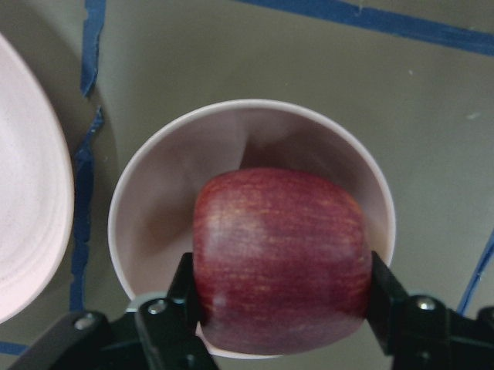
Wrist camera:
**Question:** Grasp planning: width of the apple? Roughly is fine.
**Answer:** 66 mm

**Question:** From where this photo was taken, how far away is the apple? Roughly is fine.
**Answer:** 125 mm

